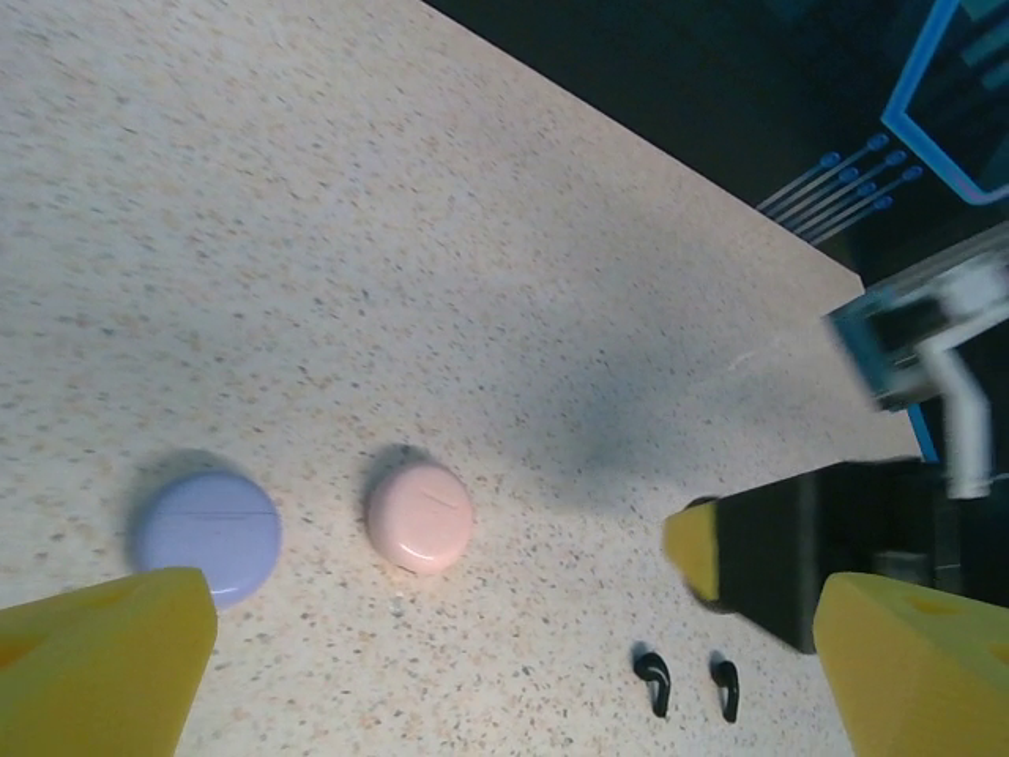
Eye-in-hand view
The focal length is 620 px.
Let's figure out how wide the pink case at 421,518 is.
4.8 cm.
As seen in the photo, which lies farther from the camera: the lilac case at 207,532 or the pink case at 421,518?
The pink case.
